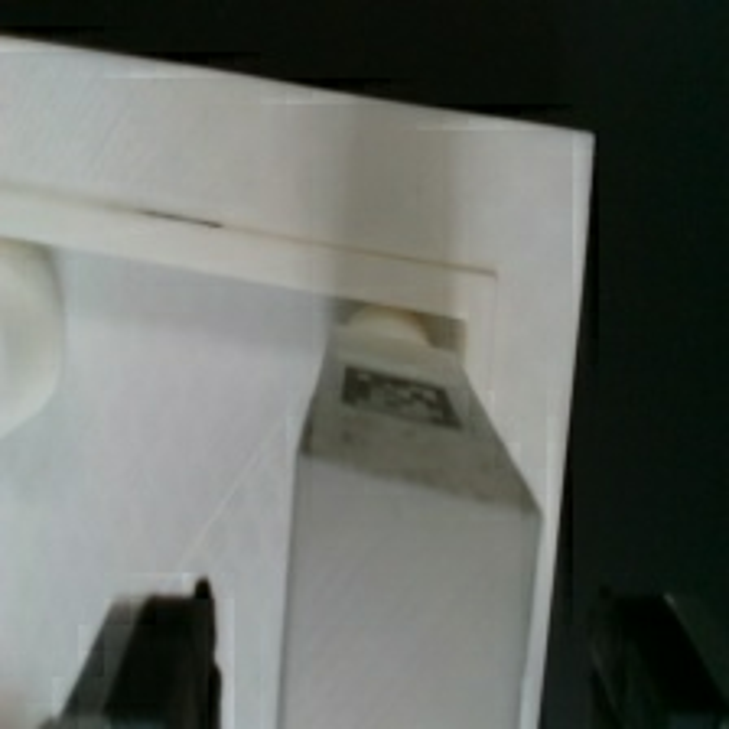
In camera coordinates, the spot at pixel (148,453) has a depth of 6 inches.
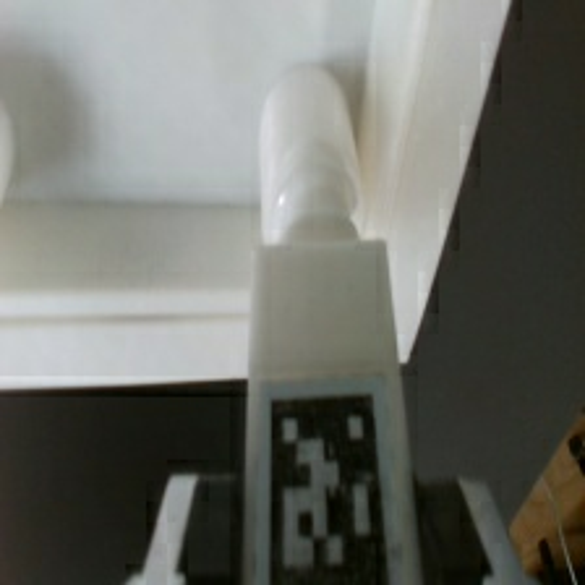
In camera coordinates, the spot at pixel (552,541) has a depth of 83 inches.
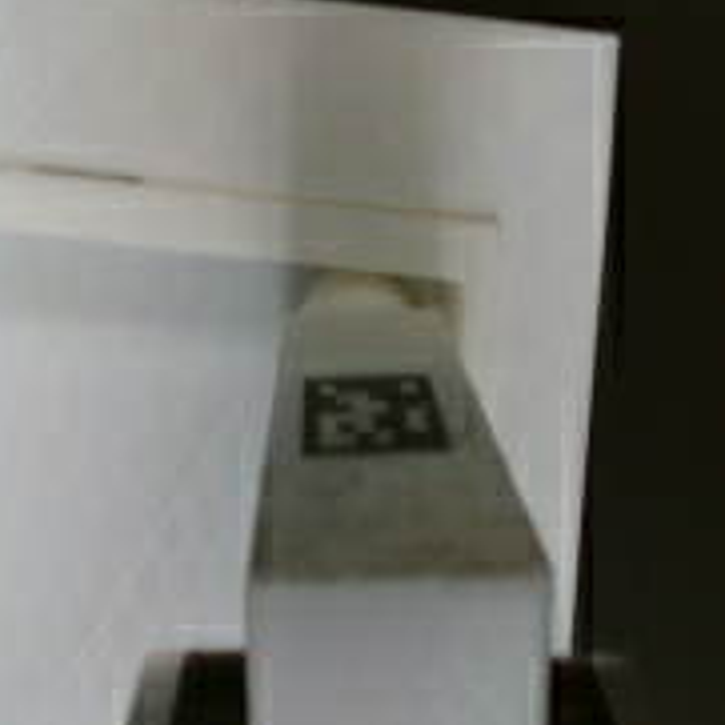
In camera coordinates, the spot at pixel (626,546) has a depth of 6 inches.
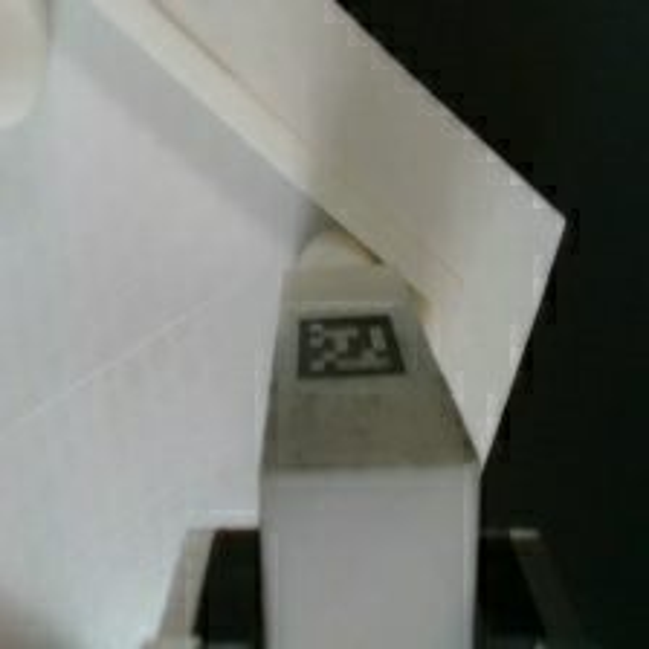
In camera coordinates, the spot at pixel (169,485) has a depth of 6 inches.
